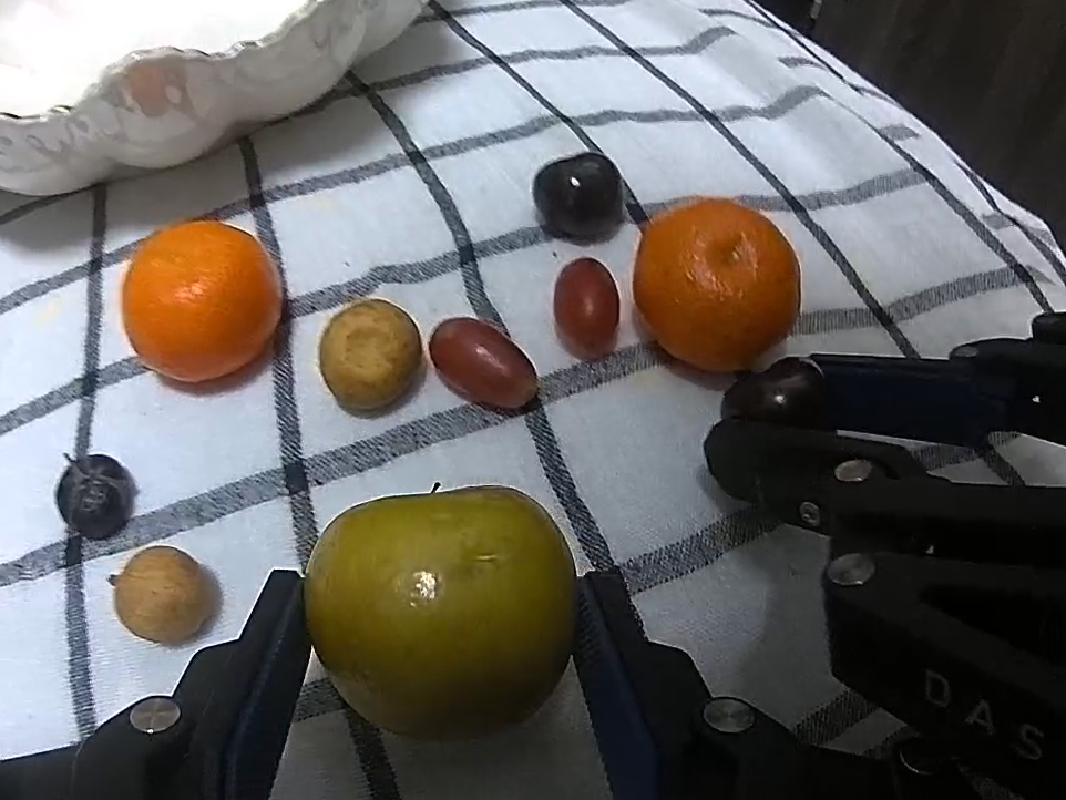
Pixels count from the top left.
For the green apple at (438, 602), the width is 43 millimeters.
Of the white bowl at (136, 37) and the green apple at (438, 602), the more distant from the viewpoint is the white bowl.
